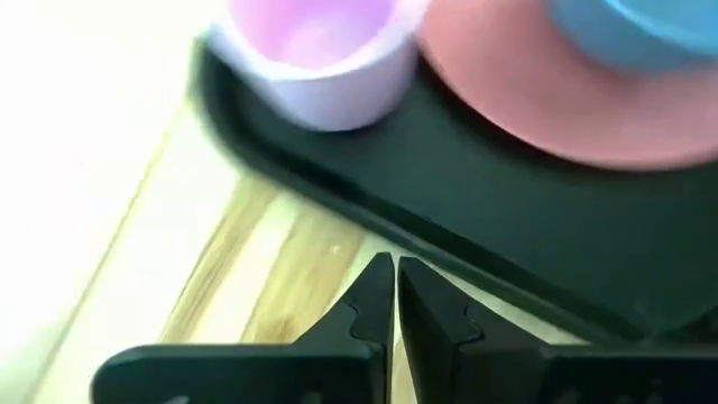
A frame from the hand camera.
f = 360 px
**Question:** I need the actual distance from pixel (x=484, y=148) to pixel (x=194, y=86), not the on-screen one.
**Answer:** 7.3 inches

**Question:** i need the depth for pixel (x=194, y=86)
**Answer:** 9.1 inches

**Question:** What's the camera depth reading for pixel (x=484, y=148)?
**Answer:** 8.5 inches

**Question:** 21 inches — is pixel (x=19, y=277) closer than that to the camera?
**Answer:** Yes

**Question:** How far from the camera would you say pixel (x=628, y=131) is?
**Answer:** 8.0 inches

**Question:** Could you tell me how far apart pixel (x=305, y=175) and pixel (x=628, y=131) really are?
**Answer:** 7.4 inches

**Question:** depth from camera for pixel (x=321, y=282)
**Answer:** 8.6 inches

**Question:** Say the depth of pixel (x=394, y=182).
**Answer:** 8.6 inches

